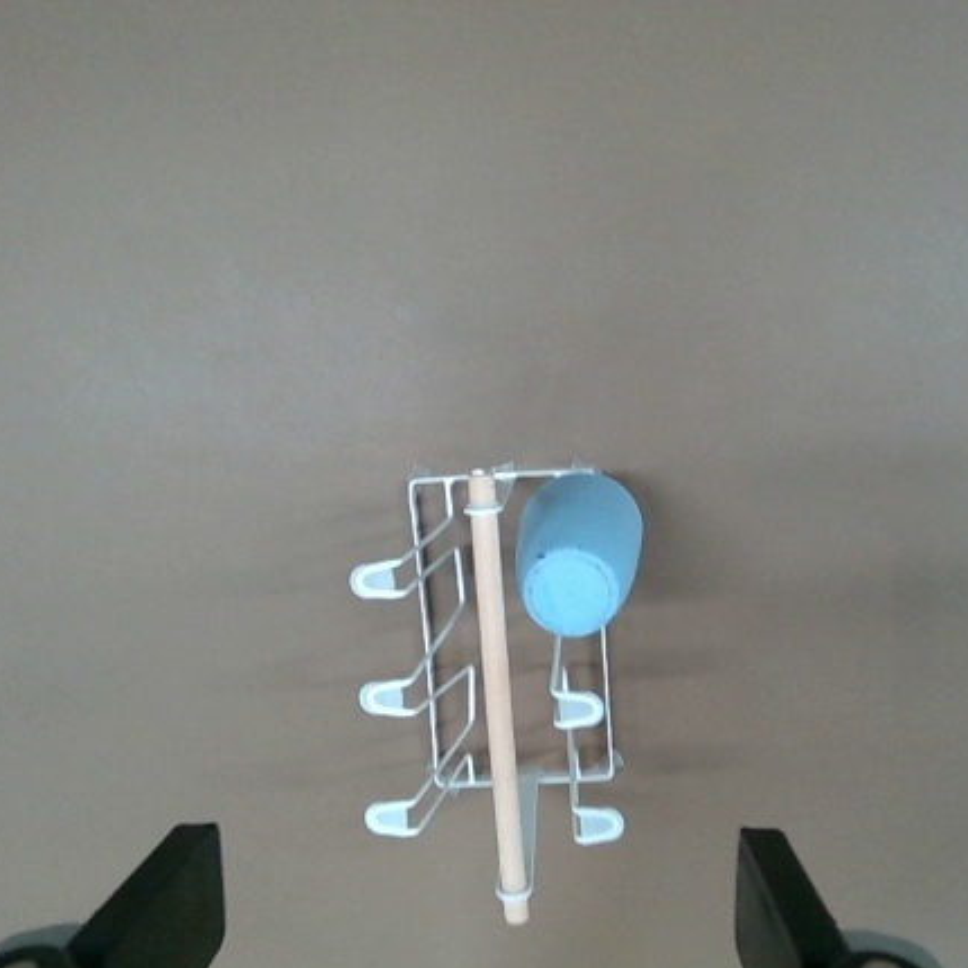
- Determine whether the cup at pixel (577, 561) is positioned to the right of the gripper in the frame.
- yes
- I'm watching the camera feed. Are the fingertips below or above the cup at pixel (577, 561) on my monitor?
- below
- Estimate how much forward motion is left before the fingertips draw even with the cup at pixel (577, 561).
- 11.9 inches
